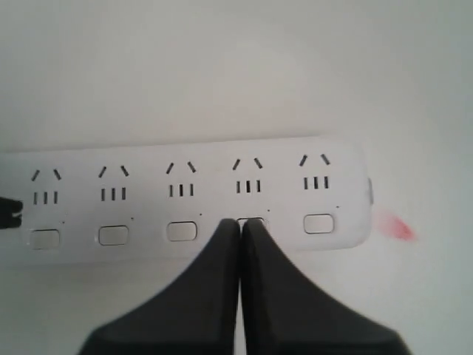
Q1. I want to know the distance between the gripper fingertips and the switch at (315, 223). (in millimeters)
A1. 113mm

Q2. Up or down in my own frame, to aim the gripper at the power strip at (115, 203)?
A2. Down

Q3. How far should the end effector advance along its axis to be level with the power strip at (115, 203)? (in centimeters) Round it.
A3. 11cm

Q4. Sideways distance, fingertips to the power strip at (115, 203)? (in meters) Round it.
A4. Left: 0.08m

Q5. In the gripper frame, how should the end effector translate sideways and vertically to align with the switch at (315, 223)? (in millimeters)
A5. Right: 48mm, down: 39mm

